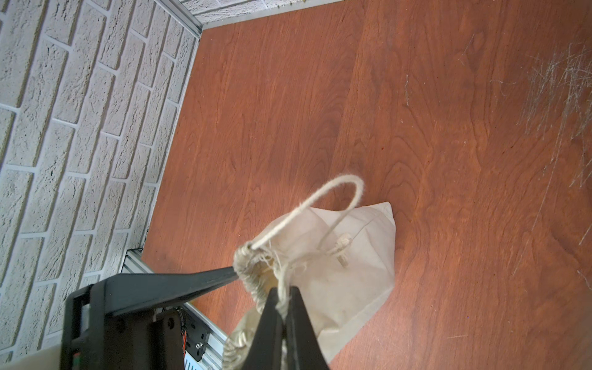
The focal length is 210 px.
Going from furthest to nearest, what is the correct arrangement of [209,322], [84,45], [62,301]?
[62,301]
[84,45]
[209,322]

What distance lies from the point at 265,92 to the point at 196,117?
0.24 metres

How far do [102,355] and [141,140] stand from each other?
0.68 m

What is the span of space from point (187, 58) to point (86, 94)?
32.6cm

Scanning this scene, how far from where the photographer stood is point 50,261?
1.723 ft

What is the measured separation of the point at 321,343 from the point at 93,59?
749mm

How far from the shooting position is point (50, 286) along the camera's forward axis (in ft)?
1.75

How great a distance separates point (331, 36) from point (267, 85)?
0.565ft

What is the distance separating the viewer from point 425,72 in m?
0.35

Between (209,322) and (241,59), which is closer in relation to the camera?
(209,322)

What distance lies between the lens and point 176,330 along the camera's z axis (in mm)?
155

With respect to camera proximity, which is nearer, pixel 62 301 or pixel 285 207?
pixel 285 207

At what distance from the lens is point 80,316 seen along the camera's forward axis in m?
0.12

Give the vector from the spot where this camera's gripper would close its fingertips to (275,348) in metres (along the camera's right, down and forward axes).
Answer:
(-0.003, -0.005, -0.034)

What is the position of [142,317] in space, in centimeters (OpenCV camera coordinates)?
(-9.1, 8.1, 13.2)

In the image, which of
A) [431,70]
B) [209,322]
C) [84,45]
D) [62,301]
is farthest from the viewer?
[62,301]

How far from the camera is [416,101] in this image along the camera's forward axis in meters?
0.34

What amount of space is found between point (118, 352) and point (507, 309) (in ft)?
1.31

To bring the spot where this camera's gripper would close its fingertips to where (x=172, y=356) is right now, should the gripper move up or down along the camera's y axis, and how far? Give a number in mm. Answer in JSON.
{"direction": "down", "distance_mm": 61}

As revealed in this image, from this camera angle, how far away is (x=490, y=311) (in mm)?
266

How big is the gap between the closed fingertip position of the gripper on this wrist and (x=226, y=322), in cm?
44.7

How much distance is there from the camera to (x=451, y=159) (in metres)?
0.31

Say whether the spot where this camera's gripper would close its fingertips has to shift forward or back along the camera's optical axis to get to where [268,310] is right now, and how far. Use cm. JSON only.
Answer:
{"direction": "back", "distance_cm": 1.8}

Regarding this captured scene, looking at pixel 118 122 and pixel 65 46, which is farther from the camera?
pixel 118 122

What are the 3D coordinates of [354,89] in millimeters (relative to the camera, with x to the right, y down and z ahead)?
(133, -166, 400)

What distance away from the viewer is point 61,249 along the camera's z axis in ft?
1.77

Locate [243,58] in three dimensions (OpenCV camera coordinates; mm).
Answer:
(-114, -311, 562)
